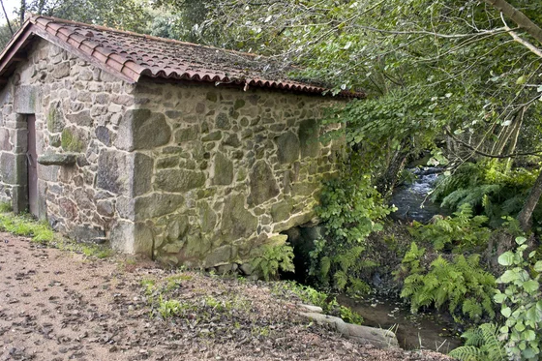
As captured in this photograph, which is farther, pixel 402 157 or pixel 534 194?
pixel 402 157

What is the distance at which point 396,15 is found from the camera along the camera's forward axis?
5.32 meters

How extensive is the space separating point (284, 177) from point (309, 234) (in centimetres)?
149

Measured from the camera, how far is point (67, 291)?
421 centimetres

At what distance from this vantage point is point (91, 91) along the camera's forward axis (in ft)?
17.4

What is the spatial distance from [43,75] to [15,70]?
98 cm

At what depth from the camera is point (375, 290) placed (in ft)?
24.2

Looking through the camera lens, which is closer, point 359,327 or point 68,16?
point 359,327

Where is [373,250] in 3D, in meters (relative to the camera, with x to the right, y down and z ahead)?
(1.87, 1.28, 7.82)

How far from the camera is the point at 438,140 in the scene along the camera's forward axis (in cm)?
1381

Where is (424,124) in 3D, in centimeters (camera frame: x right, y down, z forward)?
(211, -77, 589)

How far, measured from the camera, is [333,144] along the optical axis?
8.05 meters

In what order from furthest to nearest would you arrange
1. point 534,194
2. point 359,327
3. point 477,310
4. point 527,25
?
1. point 534,194
2. point 477,310
3. point 359,327
4. point 527,25

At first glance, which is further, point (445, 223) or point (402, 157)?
point (402, 157)

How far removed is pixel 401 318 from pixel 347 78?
3687 mm

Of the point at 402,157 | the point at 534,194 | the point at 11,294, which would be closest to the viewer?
the point at 11,294

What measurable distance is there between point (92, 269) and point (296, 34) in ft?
12.0

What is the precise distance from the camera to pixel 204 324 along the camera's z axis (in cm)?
385

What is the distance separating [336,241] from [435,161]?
3698mm

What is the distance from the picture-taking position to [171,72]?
463 cm

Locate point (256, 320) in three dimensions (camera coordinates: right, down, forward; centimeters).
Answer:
(-14, 138, 418)

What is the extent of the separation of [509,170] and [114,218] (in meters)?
9.72

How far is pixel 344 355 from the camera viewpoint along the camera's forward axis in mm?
3604
